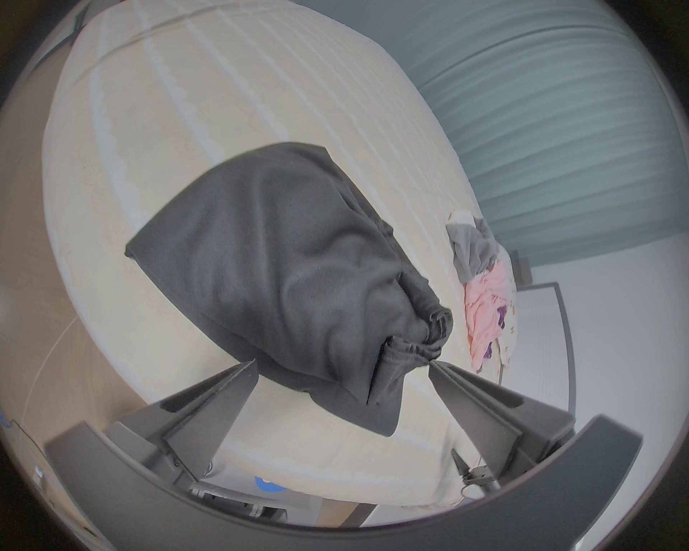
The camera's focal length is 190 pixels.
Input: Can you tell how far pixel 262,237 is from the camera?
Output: Its depth is about 119 mm.
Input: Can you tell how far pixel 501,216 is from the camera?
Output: Its depth is about 1190 mm.
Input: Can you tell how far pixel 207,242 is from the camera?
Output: Its depth is about 99 mm.
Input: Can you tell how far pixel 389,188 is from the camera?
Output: Its depth is about 266 mm.
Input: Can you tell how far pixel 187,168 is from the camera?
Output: Its depth is about 101 mm.
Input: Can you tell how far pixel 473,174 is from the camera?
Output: Its depth is about 1120 mm.
